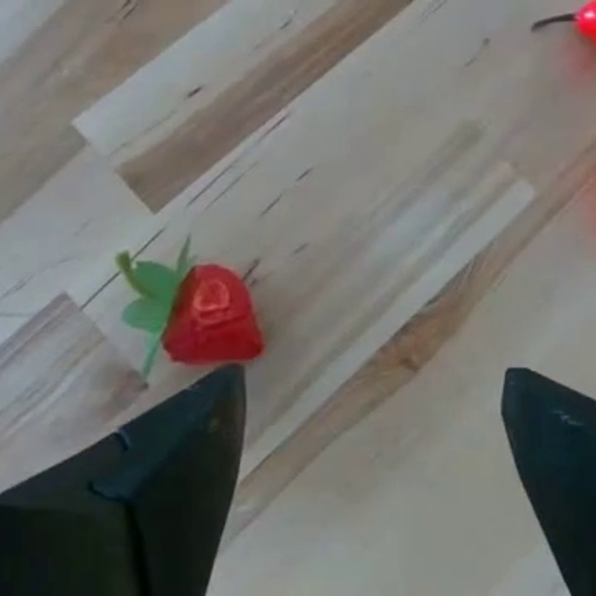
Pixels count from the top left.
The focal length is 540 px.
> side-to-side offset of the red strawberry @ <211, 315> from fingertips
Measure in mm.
Left 43 mm.
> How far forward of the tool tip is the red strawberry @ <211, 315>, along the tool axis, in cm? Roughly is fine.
Approximately 5 cm.
